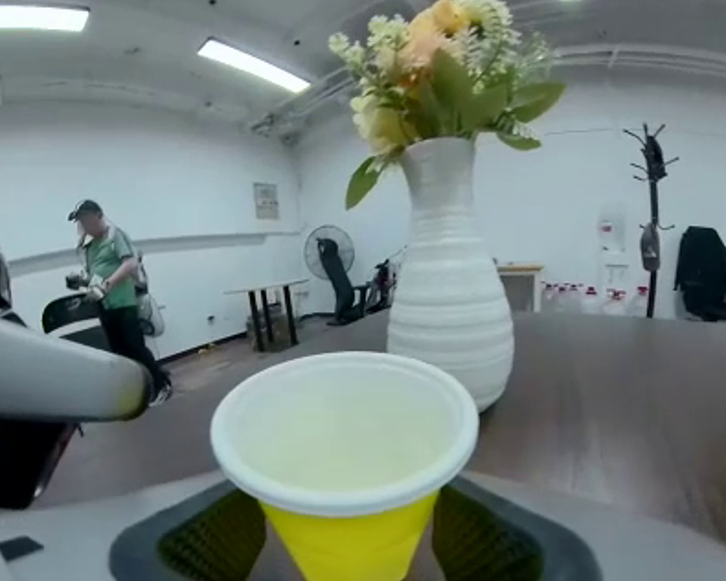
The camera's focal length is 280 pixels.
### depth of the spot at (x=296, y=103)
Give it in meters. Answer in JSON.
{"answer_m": 3.247}

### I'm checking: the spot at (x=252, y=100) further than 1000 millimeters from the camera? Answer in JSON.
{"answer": true}

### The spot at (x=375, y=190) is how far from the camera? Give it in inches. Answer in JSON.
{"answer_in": 143.0}

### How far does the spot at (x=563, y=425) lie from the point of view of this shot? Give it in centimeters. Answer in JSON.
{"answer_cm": 15.9}

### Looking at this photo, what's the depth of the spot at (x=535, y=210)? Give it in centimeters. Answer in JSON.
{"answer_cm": 264.0}

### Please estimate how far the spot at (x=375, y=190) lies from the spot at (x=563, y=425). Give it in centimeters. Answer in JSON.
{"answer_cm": 375.3}

